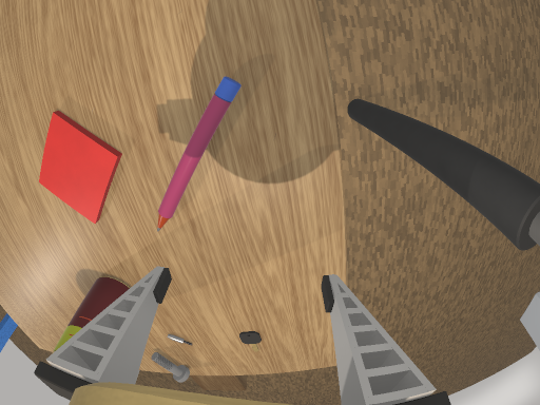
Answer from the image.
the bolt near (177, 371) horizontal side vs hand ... left
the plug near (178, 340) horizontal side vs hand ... left
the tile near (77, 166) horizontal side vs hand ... left
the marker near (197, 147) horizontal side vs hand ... left
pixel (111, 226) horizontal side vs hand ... left
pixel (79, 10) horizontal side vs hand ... left
